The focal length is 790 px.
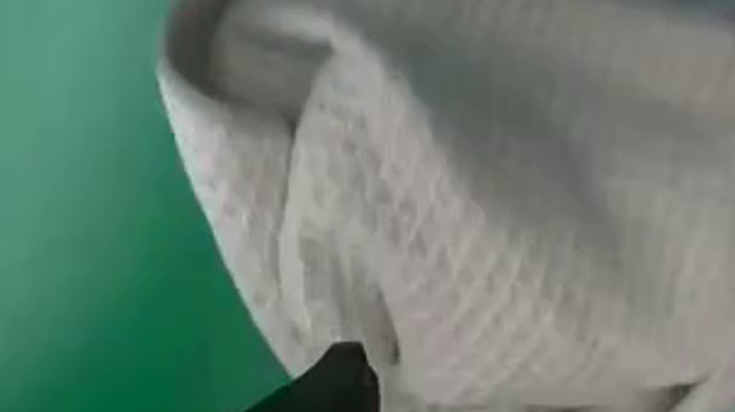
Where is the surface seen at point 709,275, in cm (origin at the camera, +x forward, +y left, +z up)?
(21.6, -9.9, -2.0)

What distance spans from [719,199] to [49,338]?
0.654ft

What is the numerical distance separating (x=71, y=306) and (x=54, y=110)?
0.187 feet

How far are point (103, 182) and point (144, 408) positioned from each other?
72 millimetres

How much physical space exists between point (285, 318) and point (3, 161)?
0.285 ft

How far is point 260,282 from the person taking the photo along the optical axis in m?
0.224

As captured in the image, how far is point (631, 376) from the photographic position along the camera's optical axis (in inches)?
8.66

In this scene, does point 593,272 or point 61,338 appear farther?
point 61,338

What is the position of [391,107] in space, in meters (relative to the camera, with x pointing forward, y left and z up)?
(0.194, -0.007, 0.024)

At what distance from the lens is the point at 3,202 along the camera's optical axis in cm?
23.4

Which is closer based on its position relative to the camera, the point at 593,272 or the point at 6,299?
the point at 593,272

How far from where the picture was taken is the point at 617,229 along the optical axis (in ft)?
0.682

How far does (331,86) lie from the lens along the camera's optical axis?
0.666ft

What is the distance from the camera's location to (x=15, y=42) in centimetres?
22.5

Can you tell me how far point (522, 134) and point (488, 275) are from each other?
0.038 m

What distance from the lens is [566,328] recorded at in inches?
8.00

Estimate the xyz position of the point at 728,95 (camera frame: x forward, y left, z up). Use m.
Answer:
(0.217, -0.105, 0.032)

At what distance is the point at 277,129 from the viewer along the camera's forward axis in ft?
0.687

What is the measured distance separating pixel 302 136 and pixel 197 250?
0.059 meters

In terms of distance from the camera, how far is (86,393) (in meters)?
0.250

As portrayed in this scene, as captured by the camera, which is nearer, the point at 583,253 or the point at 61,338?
the point at 583,253
